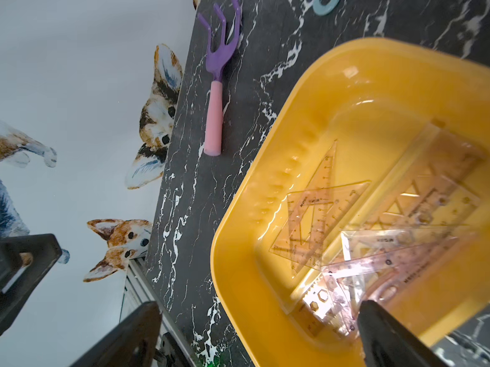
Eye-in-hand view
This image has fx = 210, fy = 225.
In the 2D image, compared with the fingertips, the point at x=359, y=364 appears lower.
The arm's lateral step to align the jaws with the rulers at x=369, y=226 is 10 cm to the right.
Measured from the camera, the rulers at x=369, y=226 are 19 cm away.
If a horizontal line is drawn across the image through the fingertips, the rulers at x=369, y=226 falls above it.
